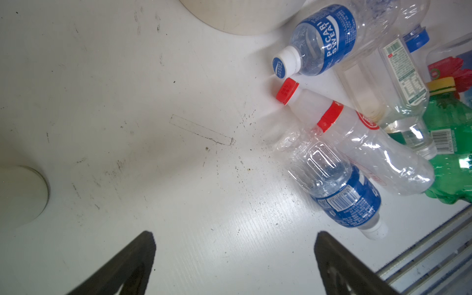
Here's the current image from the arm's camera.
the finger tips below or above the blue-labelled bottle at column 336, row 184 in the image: below
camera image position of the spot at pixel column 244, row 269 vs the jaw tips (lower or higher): lower
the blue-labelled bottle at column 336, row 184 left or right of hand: right
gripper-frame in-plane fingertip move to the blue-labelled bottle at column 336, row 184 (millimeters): 110 right, then 26 down
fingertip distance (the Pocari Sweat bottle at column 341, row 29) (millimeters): 222
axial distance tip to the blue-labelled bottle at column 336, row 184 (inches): 3.1
